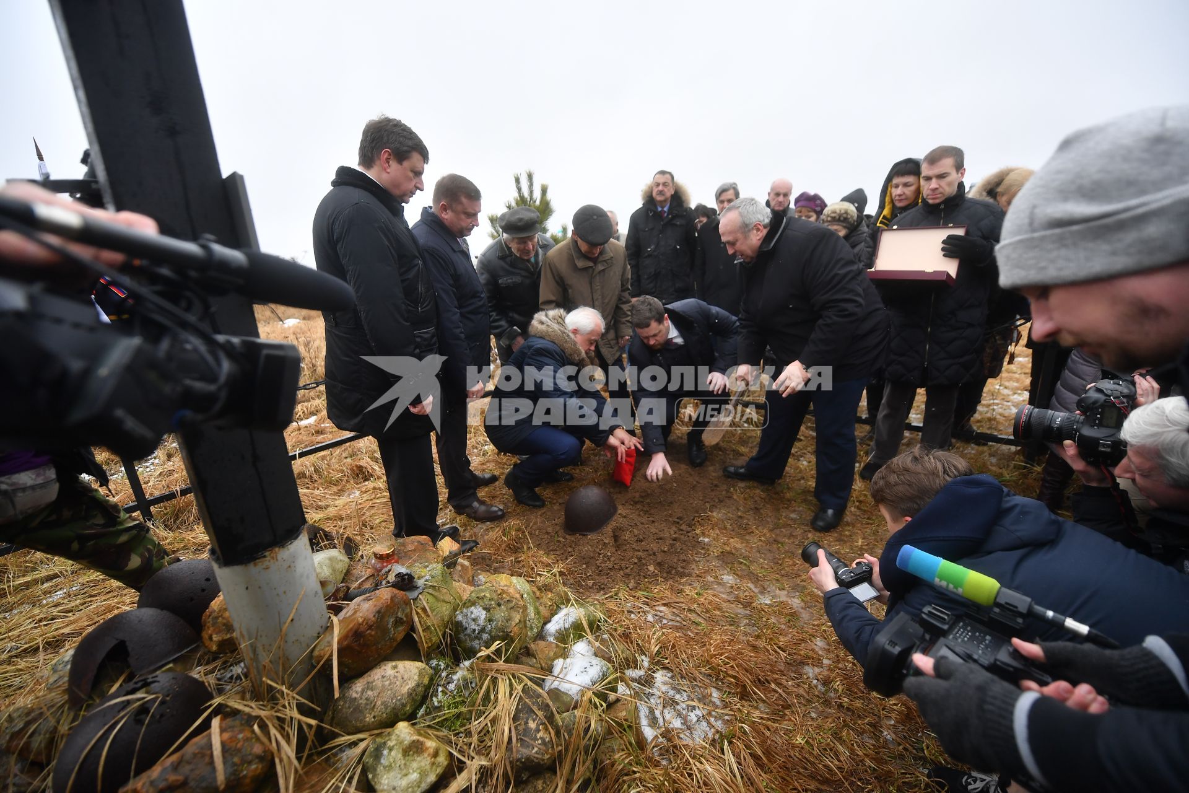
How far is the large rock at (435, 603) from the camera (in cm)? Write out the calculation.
Endpoints: (418, 564), (425, 654)
Real size ≈ 34.8 cm
Size in pixels = √((425 - 418)² + (654 - 564)²) = 90 px
Focal length ≈ 510 px
Depth = focal length · real size / size in pixels = 510 · 34.8 / 90 = 197.2 cm
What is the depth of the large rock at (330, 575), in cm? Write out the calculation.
Endpoints: (315, 552), (327, 596)
Real size ≈ 19.0 cm
Size in pixels = √((327 - 315)² + (596 - 552)²) = 46 px
Depth = focal length · real size / size in pixels = 510 · 19.0 / 46 = 210.7 cm
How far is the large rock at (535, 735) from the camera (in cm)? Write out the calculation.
Endpoints: (538, 689), (531, 773)
Real size ≈ 27.2 cm
Size in pixels = √((538 - 531)² + (773 - 689)²) = 84 px
Depth = focal length · real size / size in pixels = 510 · 27.2 / 84 = 165.1 cm
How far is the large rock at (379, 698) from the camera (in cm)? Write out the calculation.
Endpoints: (333, 728), (430, 668)
Real size ≈ 35.8 cm
Size in pixels = √((430 - 333)² + (728 - 668)²) = 114 px
Depth = focal length · real size / size in pixels = 510 · 35.8 / 114 = 160.2 cm
